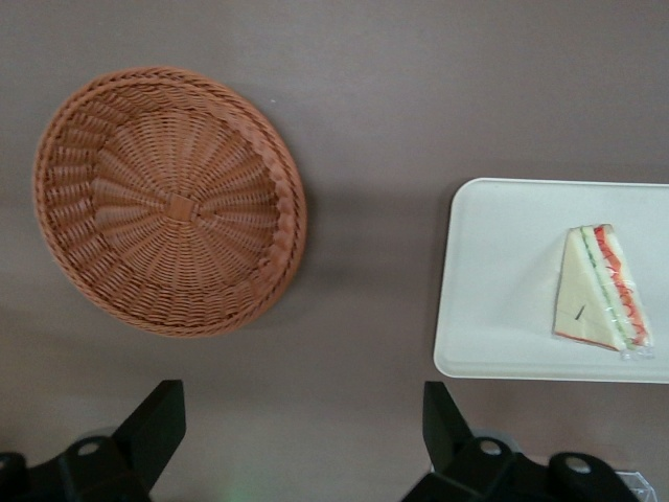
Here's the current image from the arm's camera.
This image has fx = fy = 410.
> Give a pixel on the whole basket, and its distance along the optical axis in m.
(166, 200), 0.468m
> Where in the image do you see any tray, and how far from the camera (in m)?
(490, 315), 0.520m
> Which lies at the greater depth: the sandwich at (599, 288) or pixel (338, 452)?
pixel (338, 452)
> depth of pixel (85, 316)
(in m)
approximately 0.534m
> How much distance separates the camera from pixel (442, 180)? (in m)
approximately 0.469m
